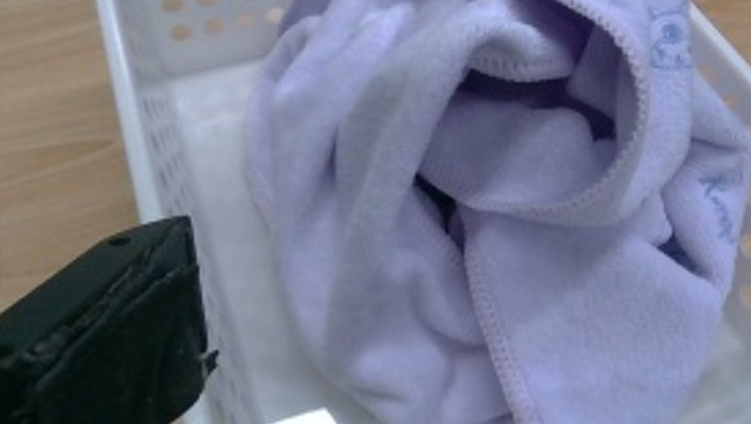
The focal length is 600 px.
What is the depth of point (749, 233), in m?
0.228
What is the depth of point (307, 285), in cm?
19.4
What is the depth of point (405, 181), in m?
0.175
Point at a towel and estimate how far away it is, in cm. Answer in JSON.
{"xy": [501, 151], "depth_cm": 19.0}
